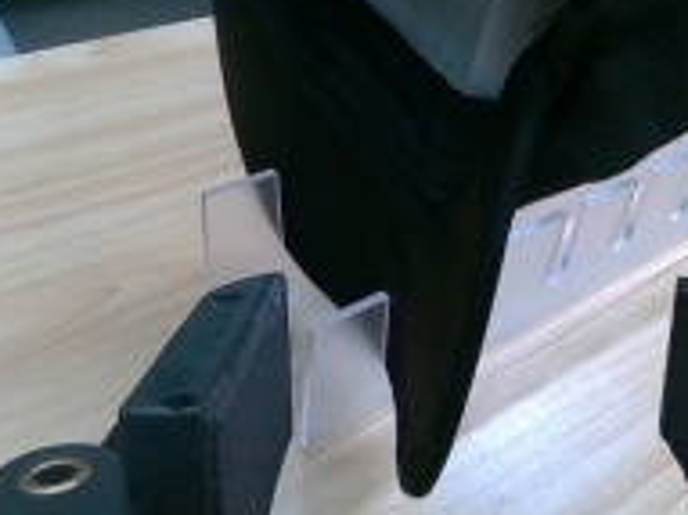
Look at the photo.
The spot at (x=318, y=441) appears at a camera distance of 11 inches.
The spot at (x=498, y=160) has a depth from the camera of 5 inches.
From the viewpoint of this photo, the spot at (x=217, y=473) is 3 inches away.
